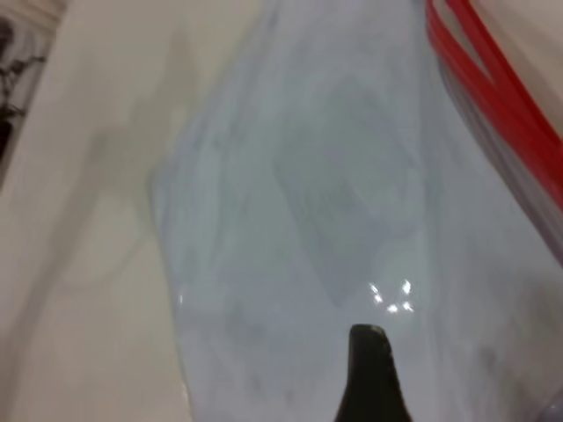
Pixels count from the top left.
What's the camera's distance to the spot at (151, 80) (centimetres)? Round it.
44
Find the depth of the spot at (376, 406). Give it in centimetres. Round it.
9
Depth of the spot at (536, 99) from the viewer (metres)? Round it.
0.18
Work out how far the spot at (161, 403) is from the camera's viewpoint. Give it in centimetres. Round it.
31
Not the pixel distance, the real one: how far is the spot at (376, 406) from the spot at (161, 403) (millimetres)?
250
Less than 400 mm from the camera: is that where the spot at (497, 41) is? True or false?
True.
